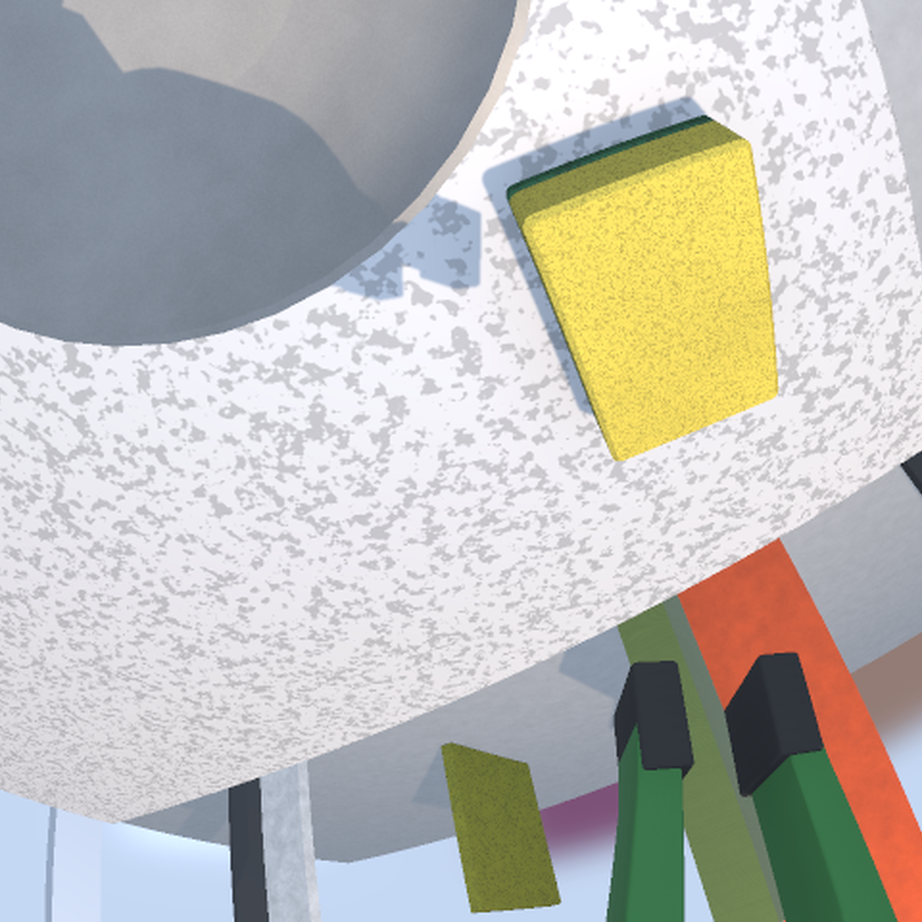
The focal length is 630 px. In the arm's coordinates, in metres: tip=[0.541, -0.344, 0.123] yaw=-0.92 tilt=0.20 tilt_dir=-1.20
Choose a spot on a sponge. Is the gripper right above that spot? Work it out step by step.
Sponge: pixel (657, 279)
Spot straight below the gripper: (546, 315)
Error right in the image ~ 0.028 m
Error up in the image ~ 0.029 m
Image right, in the arm's axes = (cos(yaw), sin(yaw)) = (cos(-0.92), sin(-0.92)) = (0.606, -0.796)
Image up, in the arm's axes = (-sin(yaw), cos(yaw)) = (0.796, 0.606)
Move = error right * image right + error up * image up = 0.028 * (0.606, -0.796) + 0.029 * (0.796, 0.606) = (0.040, -0.005) m
Goal = tip + move = (0.541, -0.344) + (0.040, -0.005) = (0.581, -0.349) m
Distance to move = sqrt(0.040**2 + (-0.005)**2) = 0.040 m
Lined up (within 0.02 m)? 0.040 >= 0.02, so no
